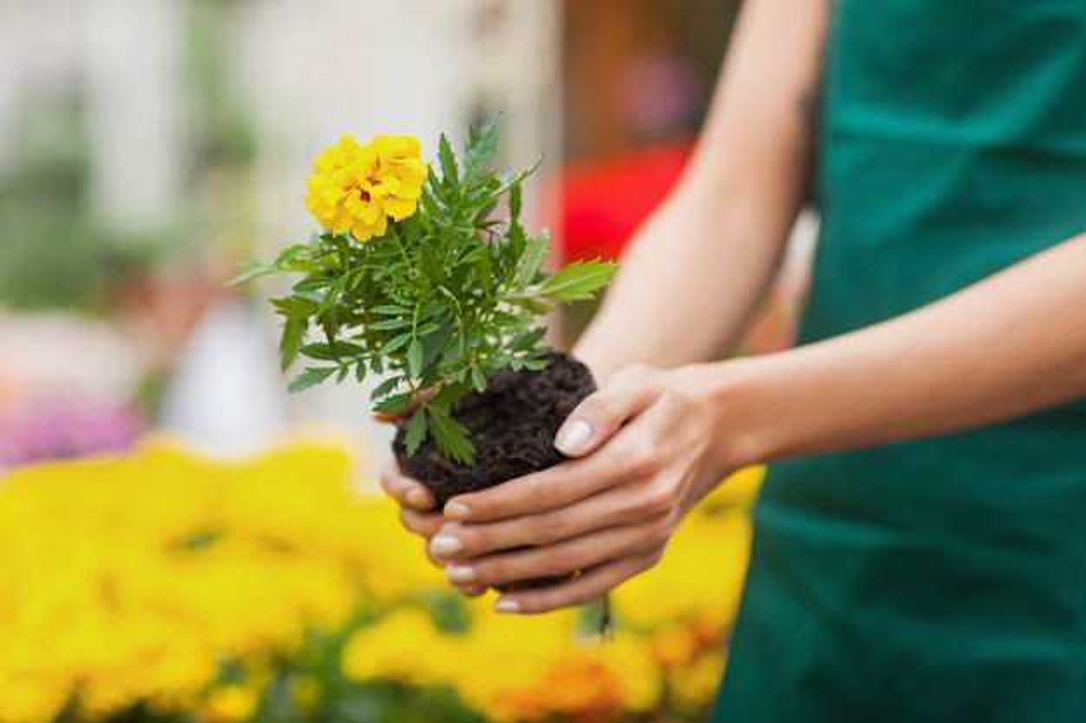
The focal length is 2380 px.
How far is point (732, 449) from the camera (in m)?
1.170
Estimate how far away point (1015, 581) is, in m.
1.301
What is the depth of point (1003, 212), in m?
1.312
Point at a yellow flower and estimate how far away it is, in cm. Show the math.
Position in the image: (366, 184)
Opposite edges: (309, 210), (420, 160)
Size in the image = √((420 - 309)² + (210 - 160)²) = 122 px
Actual size ≈ 5.5 cm
Depth = focal length × actual size / size in the image = 2380 × 5.5 / 122 = 107.3 cm
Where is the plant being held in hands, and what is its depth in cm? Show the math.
Position in the image: (422, 280)
Opposite edges: (380, 137), (471, 460)
Size in the image = √((471 - 380)² + (460 - 137)²) = 336 px
Actual size ≈ 15.7 cm
Depth = focal length × actual size / size in the image = 2380 × 15.7 / 336 = 111.2 cm
